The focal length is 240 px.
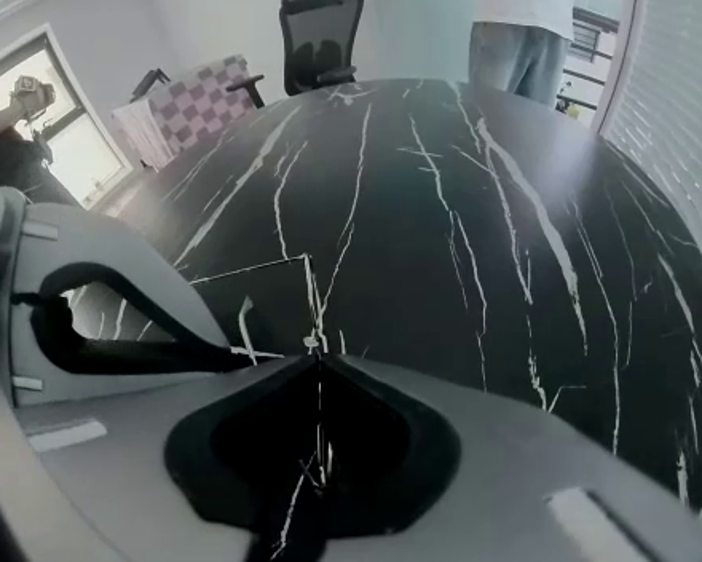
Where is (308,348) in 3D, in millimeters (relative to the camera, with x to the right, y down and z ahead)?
(-28, 46, 159)

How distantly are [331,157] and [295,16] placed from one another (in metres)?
1.378

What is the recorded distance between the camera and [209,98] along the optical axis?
869 millimetres

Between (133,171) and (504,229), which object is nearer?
(504,229)

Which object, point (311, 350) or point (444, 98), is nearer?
point (311, 350)

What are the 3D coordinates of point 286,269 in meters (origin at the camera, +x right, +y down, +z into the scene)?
(-0.053, -0.009, 0.192)

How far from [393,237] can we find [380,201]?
0.146 feet

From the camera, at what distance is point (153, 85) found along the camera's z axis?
765 mm

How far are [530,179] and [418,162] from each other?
124mm

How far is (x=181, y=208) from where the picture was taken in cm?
25.5

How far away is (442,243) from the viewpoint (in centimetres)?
18.7

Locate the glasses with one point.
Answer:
(260, 300)

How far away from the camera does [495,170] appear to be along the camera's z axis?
223 millimetres

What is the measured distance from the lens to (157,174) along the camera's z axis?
1.044ft

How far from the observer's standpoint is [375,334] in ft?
0.524

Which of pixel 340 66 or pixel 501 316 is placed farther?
pixel 340 66

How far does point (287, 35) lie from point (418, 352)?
162.8 centimetres

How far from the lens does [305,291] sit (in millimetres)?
181
